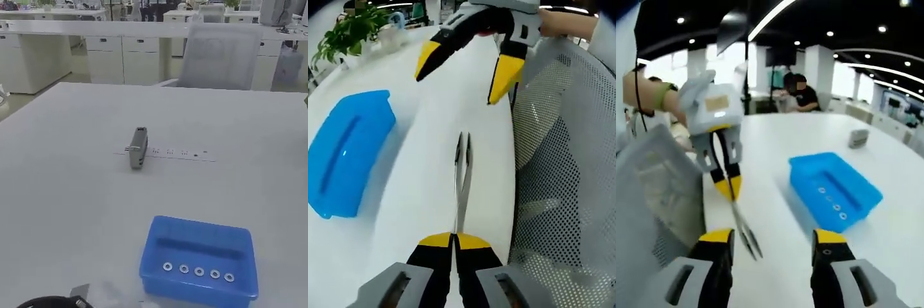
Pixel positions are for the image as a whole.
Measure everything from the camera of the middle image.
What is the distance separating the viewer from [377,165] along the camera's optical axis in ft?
0.489

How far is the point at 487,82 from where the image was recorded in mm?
238

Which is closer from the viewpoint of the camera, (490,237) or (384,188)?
(490,237)

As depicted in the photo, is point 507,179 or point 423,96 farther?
point 423,96

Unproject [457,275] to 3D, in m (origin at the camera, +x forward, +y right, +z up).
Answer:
(0.093, -0.003, -0.118)

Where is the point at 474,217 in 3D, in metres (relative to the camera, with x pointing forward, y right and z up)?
(0.124, 0.013, -0.062)

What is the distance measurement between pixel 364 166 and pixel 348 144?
0.285ft

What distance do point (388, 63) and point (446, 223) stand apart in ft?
1.553

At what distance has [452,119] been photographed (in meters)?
0.184

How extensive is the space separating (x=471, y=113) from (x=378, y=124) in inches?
5.05

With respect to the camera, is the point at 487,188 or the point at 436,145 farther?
the point at 436,145

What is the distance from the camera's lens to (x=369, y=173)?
140mm

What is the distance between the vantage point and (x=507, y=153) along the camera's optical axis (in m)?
0.159

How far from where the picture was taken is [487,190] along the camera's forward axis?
13.7 centimetres

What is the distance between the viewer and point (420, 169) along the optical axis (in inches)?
5.80

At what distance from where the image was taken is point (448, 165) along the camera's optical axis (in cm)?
15.1

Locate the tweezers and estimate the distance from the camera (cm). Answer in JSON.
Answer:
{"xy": [458, 199], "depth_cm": 13.3}

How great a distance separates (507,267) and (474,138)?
0.143 metres
